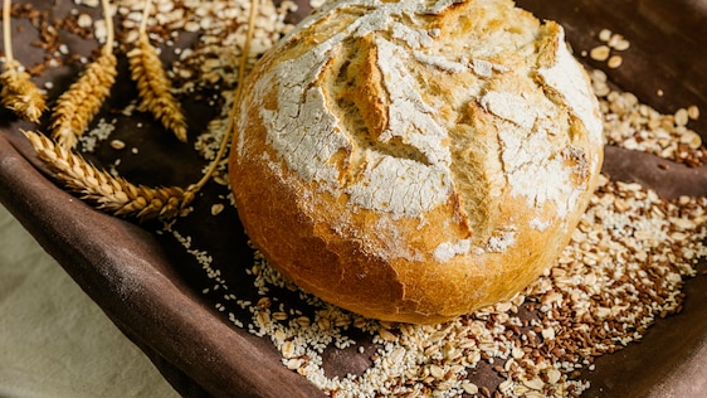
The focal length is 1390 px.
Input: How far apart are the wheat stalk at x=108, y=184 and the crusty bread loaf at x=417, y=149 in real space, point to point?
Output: 0.172 metres
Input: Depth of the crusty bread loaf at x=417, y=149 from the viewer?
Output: 0.676 metres
